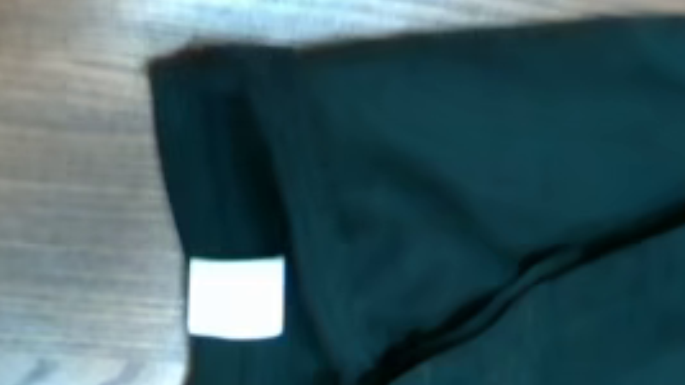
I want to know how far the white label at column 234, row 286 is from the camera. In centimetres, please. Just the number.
29.0
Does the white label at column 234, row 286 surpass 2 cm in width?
Yes
